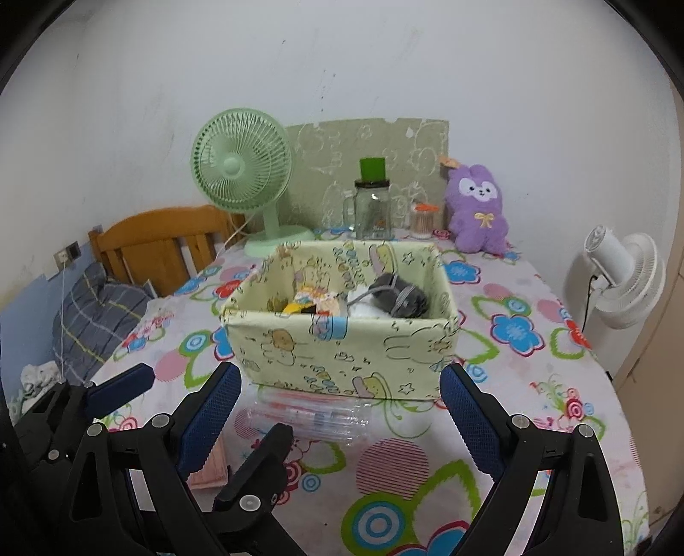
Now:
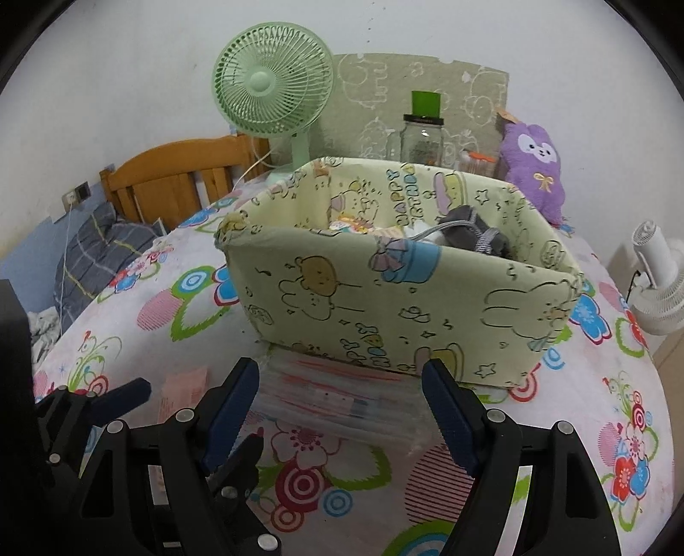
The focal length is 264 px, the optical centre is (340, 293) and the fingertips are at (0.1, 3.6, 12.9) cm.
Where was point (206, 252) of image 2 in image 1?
[202, 319]
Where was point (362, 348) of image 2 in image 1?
[318, 381]
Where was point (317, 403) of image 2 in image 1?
[292, 418]
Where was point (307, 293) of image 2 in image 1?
[278, 349]
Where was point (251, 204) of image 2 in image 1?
[237, 293]
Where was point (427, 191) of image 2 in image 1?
[365, 260]
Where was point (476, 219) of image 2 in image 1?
[397, 282]
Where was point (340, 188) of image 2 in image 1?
[300, 265]
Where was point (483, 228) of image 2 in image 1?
[402, 287]
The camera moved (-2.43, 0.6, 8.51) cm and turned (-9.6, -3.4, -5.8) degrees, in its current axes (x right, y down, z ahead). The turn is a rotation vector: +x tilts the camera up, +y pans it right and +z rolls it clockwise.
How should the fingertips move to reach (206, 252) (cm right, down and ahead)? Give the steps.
Same point in image 1: (202, 319)
Lens distortion: too large to triangulate
Estimated depth: about 30.0 cm
Right of the camera: about -16.9 cm
Down from the camera: about -5.1 cm
From the fingertips = (right, down, depth) - fingertips = (-16.9, -5.1, 30.0) - (0.1, 3.6, 12.9) = (-17.0, -8.7, 17.1) cm
Between the fingers? no
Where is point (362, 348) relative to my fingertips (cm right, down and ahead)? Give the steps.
Same point in image 1: (318, 381)
Lens distortion: small
Without the rotation = (318, 381) rotated by (9.6, 3.4, 5.8) degrees = (328, 332)
Disparity in x = 328 - 362 = -34 px
Pixels from centre = 328 - 340 = -12 px
Depth = (focal length * move right - pixels from centre * move ahead) / disparity = (264 * (-2.43) - (-12) * 8.51) / (-34) = (-641.52 - (-102.12)) / (-34) = -539.4 / (-34) = 15.9 cm
Right of the camera = (x - centre x) * depth / focal length = (362 - 340) * 15.9 / 264 = 1.3 cm
Down from the camera = (y - centre y) * depth / focal length = (348 - 293) * 15.9 / 264 = 3.3 cm
From the fingertips = (right, down, depth) - fingertips = (1.3, 3.3, 15.9) - (0.1, 3.6, 12.9) = (1.2, -0.3, 3.0) cm
Between the fingers? no
